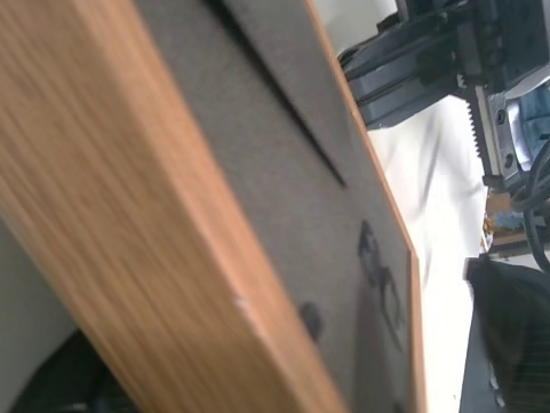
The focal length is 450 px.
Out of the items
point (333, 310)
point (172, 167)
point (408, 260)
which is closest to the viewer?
point (172, 167)

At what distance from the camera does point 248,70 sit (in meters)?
0.078

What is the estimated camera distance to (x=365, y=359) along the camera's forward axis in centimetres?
8.1

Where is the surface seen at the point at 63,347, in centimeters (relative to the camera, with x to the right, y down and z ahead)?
(-3.3, 2.2, 6.9)

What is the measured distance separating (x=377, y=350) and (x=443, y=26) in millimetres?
125

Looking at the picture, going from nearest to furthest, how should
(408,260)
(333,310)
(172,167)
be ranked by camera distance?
(172,167), (333,310), (408,260)

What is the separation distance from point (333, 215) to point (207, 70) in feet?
0.134

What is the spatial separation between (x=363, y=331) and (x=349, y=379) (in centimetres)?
1.6

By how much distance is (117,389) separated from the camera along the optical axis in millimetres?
65

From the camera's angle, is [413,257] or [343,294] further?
[413,257]

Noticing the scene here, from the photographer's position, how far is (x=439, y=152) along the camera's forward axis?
300mm

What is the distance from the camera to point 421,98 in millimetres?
170

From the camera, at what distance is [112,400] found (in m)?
0.064

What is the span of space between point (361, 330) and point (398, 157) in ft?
0.533

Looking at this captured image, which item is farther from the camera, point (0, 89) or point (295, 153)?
point (295, 153)

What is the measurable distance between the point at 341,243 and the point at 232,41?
4.3cm

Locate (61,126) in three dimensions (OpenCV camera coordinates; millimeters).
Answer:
(-24, -9, 52)

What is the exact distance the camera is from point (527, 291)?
7.4cm

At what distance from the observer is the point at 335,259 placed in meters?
0.086

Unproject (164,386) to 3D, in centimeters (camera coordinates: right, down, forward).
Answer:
(-1.4, 2.4, 5.8)

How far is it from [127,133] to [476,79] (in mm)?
153

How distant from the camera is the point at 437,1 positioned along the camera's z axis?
0.565 ft

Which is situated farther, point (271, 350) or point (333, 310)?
point (333, 310)
